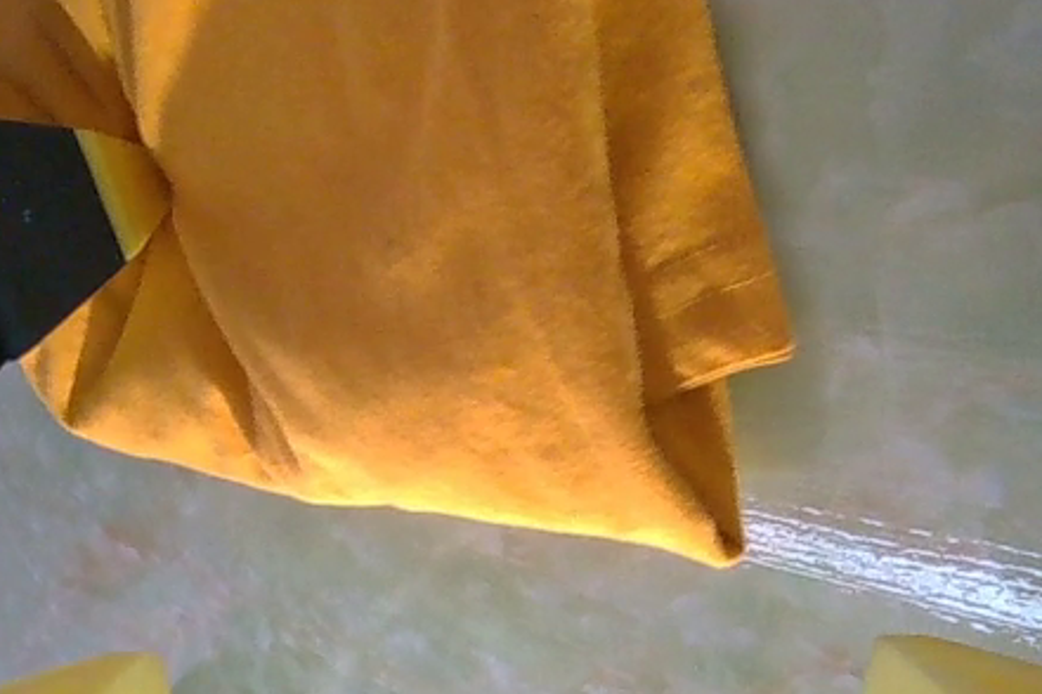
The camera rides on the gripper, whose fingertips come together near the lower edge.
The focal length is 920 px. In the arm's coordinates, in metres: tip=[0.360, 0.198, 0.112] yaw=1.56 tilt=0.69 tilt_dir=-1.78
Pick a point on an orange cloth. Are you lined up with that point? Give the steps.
Orange cloth: pixel (386, 1)
Going straight down, the gripper lands at: (854, 394)
Error right in the picture ~ -0.083 m
Error up in the picture ~ 0.070 m
Picture right, in the arm's axes = (cos(yaw), sin(yaw)) = (cos(1.56), sin(1.56)) = (0.011, 1.000)
Picture up, in the arm's axes = (-sin(yaw), cos(yaw)) = (-1.000, 0.011)
Move = error right * picture right + error up * picture up = -0.083 * (0.011, 1.000) + 0.070 * (-1.000, 0.011) = (-0.071, -0.082) m
Goal = tip + move = (0.360, 0.198) + (-0.071, -0.082) = (0.289, 0.116) m
Length of the move = sqrt((-0.071)**2 + (-0.082)**2) = 0.108 m
Lined up (within 0.02 m)? 0.108 >= 0.02, so no
